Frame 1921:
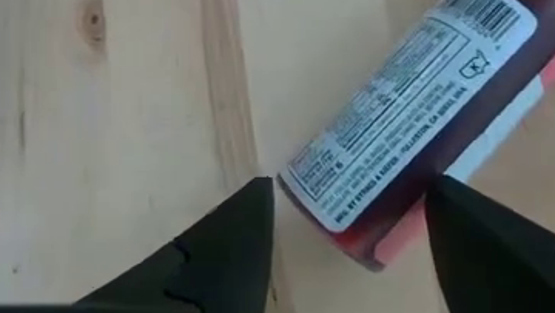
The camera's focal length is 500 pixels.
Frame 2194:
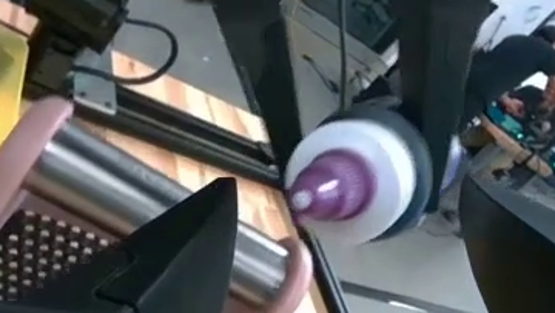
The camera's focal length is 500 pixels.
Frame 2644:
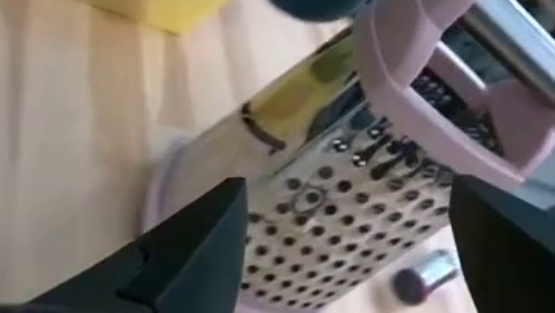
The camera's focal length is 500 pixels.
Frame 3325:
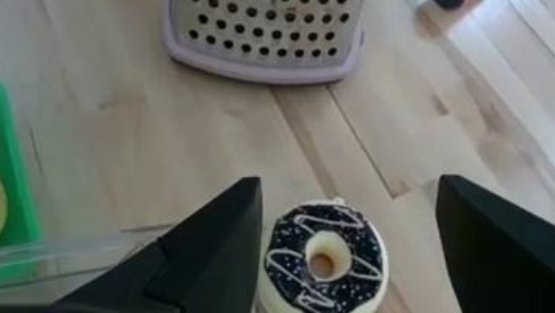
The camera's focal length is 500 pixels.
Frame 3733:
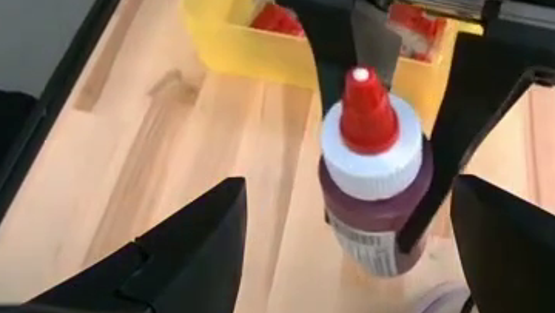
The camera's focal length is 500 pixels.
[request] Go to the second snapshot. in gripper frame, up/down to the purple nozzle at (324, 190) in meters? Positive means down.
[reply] -0.008
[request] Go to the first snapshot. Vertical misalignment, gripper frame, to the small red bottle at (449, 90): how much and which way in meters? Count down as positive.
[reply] -0.024
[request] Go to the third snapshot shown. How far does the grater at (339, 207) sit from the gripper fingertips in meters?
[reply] 0.157
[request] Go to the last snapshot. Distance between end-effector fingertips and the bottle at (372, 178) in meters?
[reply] 0.019
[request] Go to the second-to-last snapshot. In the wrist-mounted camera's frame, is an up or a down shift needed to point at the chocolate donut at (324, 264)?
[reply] down
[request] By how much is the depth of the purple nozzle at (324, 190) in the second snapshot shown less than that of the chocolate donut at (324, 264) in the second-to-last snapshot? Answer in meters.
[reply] 0.212
